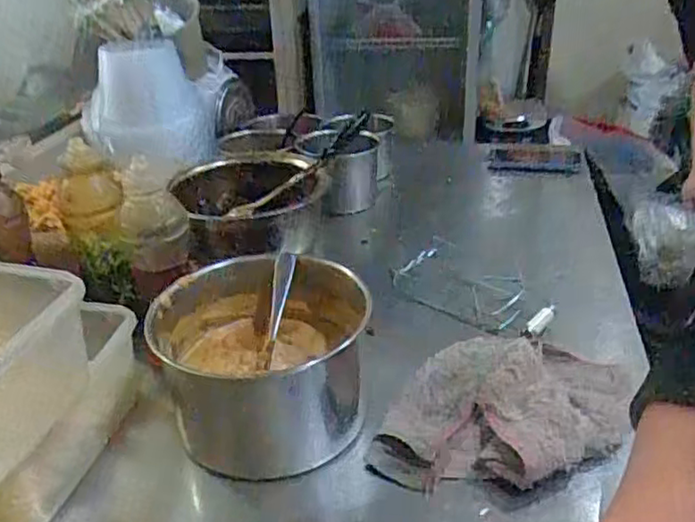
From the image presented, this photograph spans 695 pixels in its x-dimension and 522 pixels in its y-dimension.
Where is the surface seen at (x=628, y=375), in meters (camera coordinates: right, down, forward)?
(0.272, 0.111, 0.640)

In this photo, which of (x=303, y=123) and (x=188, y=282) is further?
(x=303, y=123)

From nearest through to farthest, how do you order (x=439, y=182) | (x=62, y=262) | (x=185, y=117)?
(x=62, y=262) → (x=185, y=117) → (x=439, y=182)

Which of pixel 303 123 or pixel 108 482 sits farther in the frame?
pixel 303 123

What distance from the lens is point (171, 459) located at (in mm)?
592

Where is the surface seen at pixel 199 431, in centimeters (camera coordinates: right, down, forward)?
(-13.6, 15.6, 60.6)

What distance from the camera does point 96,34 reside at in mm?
1087

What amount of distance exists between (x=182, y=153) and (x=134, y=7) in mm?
234

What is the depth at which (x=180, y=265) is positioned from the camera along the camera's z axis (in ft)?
2.281

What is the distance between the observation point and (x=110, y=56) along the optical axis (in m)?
0.953

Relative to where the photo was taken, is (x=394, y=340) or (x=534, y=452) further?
(x=394, y=340)

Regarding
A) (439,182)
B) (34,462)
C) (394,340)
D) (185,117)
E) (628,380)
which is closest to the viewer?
(34,462)

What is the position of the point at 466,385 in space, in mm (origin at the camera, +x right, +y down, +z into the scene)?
(110, 115, 609)

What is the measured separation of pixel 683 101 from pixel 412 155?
57.57 inches

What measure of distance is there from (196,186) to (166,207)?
0.262 m

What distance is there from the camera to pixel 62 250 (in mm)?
771

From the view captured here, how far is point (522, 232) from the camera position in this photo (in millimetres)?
1227

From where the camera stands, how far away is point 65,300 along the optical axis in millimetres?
499

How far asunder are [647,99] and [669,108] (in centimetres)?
10.1

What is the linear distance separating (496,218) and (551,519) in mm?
746

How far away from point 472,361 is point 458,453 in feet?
0.324

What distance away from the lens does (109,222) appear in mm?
692

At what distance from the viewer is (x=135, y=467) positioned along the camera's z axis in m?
0.594
